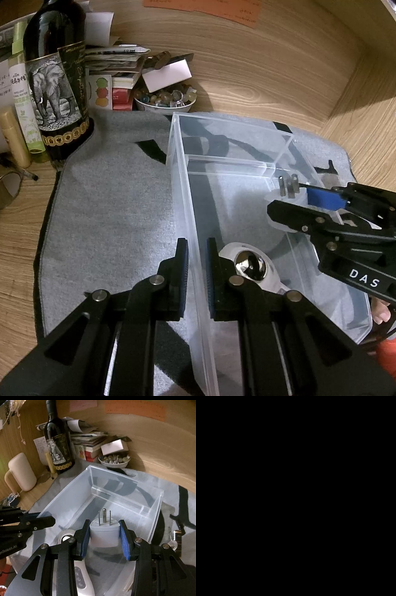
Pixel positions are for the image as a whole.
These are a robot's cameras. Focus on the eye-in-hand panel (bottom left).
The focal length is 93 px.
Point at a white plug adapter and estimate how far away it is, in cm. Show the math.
Location: (104, 535)
Opposite edges: (90, 529), (119, 526)
Apparent size = √((119 − 90)² + (529 − 526)²) = 29 px
Physical size ≈ 3.4 cm
Distance = focal length × physical size ÷ apparent size = 93 × 3.4 ÷ 29 = 10.9 cm
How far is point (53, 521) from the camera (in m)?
0.13
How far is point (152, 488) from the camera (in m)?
0.15
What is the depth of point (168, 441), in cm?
20.0
